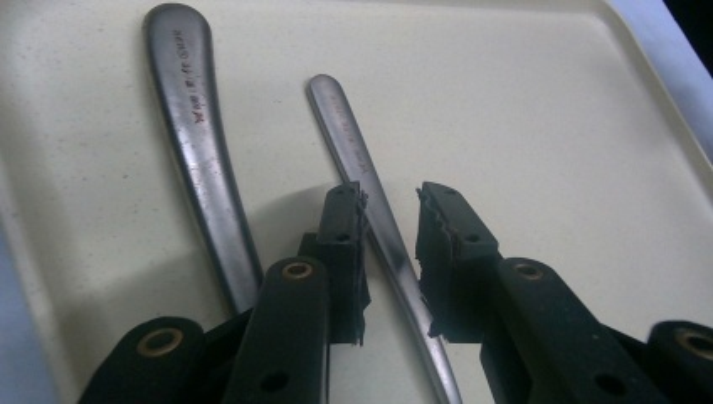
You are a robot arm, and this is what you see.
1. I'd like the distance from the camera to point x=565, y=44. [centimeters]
The camera is 24.2 centimeters from point x=565, y=44.
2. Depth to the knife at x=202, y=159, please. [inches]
Somewhere near 3.7 inches.
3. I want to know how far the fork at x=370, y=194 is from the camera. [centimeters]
12.0 centimeters.
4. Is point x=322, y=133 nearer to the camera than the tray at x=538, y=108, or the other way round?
Point x=322, y=133, I think.
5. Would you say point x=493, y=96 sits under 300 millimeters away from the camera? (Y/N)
Y
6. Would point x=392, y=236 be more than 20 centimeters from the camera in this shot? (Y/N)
N
